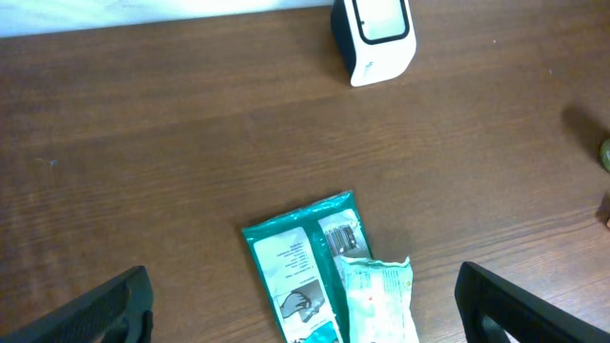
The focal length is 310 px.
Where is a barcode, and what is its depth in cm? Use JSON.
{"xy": [339, 236], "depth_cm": 36.7}
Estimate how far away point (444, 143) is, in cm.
44.8
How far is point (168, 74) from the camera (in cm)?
39.8
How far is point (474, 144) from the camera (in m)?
0.457
